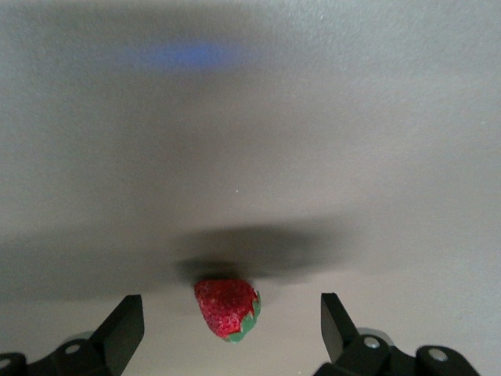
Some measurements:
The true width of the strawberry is 3 cm.
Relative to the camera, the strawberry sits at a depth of 16 cm.
